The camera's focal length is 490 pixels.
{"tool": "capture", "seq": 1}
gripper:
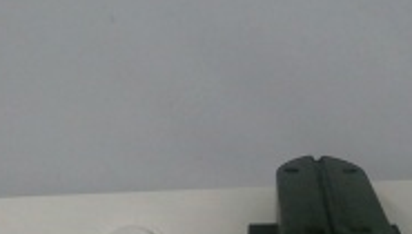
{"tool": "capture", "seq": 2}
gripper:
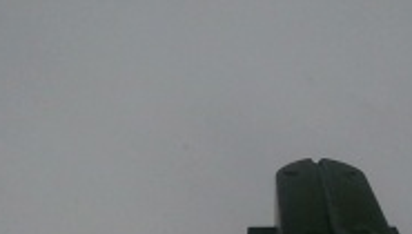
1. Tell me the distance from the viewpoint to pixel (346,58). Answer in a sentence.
It's about 0.271 meters away.
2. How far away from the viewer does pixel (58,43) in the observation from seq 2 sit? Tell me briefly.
Close to 0.303 meters.
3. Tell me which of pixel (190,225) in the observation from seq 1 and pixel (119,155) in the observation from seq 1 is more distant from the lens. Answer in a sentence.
Pixel (119,155) in the observation from seq 1 is the farther one.
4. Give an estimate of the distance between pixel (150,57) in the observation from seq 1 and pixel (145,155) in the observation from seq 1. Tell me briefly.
Somewhere around 0.039 meters.
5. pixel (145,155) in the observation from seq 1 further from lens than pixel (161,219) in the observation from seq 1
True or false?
True.
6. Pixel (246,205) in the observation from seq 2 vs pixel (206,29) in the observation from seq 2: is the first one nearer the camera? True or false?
True.
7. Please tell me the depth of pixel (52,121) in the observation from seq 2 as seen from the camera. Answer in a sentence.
The depth is 0.262 meters.
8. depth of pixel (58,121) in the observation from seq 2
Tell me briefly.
Roughly 0.262 meters from the viewpoint.
